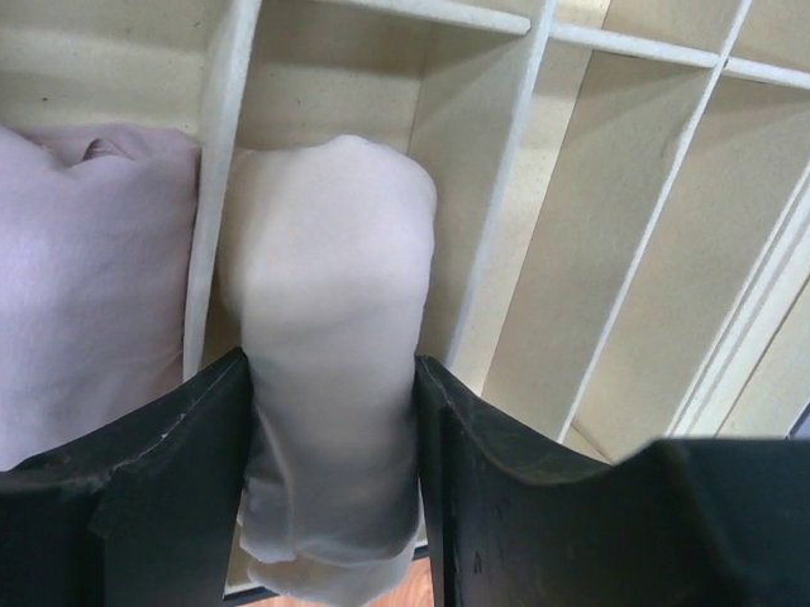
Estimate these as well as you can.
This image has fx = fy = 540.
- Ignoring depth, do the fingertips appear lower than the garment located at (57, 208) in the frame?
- Yes.
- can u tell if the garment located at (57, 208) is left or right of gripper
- Left.
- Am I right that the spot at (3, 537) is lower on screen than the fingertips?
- Yes.
